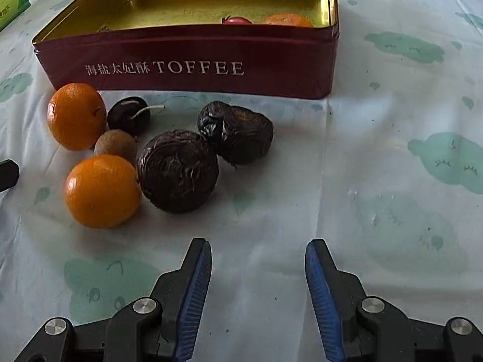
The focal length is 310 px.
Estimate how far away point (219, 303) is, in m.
0.12
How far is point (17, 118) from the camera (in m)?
0.20
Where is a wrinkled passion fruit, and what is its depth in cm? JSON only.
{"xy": [177, 165], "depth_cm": 13.4}
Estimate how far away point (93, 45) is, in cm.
17.6
